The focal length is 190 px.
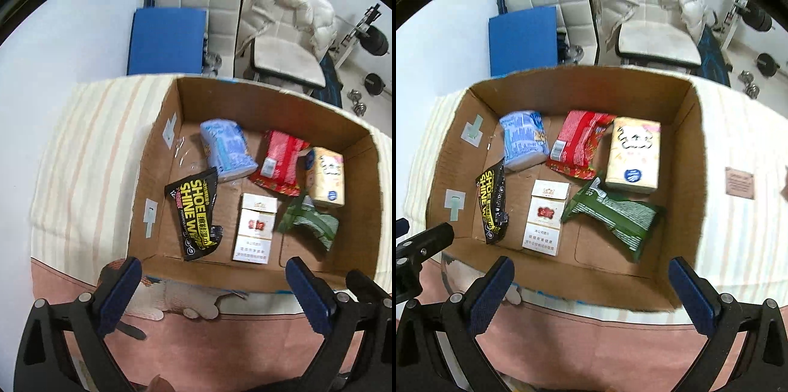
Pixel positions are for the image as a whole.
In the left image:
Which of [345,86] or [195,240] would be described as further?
[345,86]

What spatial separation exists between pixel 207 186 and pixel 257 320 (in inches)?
10.00

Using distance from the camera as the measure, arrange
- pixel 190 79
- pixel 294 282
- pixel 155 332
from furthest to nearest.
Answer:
1. pixel 155 332
2. pixel 190 79
3. pixel 294 282

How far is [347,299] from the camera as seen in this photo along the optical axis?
5.3 centimetres

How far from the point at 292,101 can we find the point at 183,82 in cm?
16.1

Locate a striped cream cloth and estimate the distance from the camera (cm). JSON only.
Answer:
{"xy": [91, 156], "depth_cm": 33.1}

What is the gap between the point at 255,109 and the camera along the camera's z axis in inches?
10.16

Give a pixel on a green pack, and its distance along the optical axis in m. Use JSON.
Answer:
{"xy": [311, 221], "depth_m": 0.230}

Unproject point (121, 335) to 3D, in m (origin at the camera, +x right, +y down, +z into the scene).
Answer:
(-0.157, 0.270, 0.267)

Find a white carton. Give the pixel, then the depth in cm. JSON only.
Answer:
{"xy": [255, 231], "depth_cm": 27.5}

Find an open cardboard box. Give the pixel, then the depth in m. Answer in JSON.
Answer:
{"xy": [148, 169], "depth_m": 0.217}

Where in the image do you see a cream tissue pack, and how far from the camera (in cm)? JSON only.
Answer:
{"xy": [326, 176], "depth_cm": 24.3}

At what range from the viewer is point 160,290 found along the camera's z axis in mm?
281

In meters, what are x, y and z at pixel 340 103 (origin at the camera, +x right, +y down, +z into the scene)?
(1.119, -0.771, 0.999)

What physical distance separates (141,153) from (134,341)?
36.4cm

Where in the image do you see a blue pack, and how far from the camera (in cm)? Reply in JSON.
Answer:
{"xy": [227, 149], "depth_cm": 26.1}

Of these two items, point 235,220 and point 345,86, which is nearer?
point 235,220

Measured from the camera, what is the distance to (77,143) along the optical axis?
33.9cm

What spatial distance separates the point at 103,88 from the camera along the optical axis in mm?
363

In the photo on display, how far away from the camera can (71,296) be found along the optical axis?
28.6 centimetres

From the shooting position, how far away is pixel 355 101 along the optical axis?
1.085 metres

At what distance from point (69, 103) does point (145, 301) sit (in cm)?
50.3

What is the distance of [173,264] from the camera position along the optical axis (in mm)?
240
